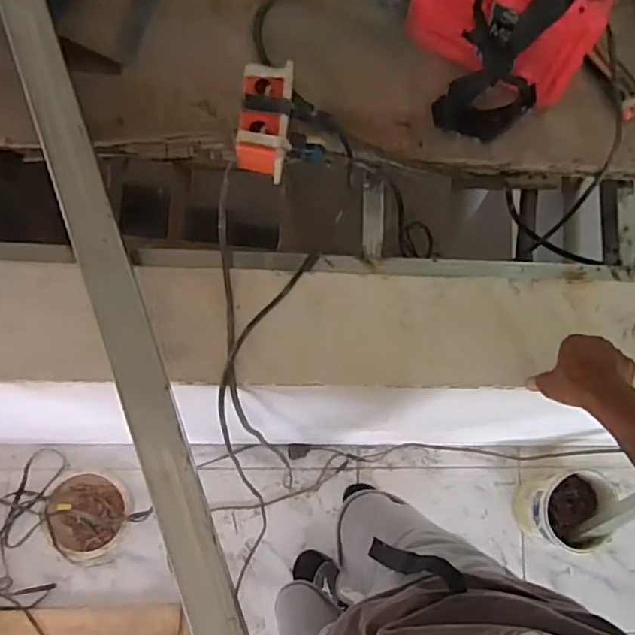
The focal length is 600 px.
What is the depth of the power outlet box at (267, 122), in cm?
68.6
